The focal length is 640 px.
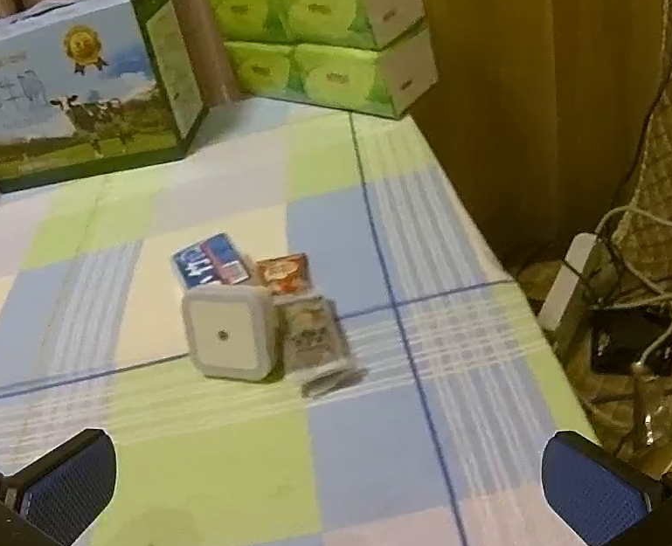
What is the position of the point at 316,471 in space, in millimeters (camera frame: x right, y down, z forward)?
(-11, 120, 387)

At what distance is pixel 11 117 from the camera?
71.2cm

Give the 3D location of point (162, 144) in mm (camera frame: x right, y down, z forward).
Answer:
(-201, -149, 731)

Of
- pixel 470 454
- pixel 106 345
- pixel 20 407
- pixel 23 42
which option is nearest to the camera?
pixel 470 454

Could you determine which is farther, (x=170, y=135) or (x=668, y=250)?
(x=668, y=250)

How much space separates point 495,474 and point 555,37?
71.4 cm

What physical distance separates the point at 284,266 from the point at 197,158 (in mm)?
271

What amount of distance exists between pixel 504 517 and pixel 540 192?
2.498 ft

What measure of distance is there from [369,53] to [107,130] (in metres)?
0.31

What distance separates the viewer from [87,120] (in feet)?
2.34

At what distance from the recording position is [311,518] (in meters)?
0.36

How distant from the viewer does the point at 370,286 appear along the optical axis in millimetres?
513

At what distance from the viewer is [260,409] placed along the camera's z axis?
0.44 m

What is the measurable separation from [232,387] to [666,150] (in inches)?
28.35

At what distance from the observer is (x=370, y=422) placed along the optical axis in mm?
409

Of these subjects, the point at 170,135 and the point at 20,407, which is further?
the point at 170,135

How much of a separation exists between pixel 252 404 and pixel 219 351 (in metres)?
0.04

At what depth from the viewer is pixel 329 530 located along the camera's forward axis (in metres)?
0.35

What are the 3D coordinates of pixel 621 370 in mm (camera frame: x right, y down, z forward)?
(368, 125, 783)

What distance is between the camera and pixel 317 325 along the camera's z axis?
46.0 cm

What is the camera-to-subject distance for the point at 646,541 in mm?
70

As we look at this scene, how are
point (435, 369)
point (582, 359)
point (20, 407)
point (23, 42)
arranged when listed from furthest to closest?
point (582, 359) → point (23, 42) → point (20, 407) → point (435, 369)

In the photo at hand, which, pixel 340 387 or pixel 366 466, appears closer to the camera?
pixel 366 466
